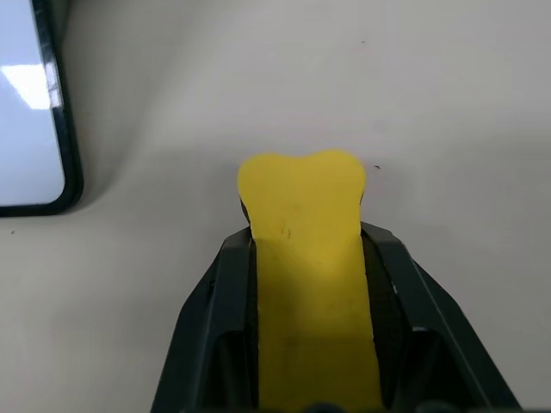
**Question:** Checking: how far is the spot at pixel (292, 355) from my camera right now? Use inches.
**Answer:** 3.0 inches

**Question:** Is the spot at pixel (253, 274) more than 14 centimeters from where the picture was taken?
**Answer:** no

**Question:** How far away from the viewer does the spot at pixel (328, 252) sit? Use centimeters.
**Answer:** 8.5 centimeters

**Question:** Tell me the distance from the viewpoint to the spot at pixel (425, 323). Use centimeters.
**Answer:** 6.2 centimeters

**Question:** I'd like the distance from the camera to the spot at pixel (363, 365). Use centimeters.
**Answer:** 7.7 centimeters

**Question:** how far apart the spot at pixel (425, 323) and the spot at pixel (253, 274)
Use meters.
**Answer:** 0.036 meters

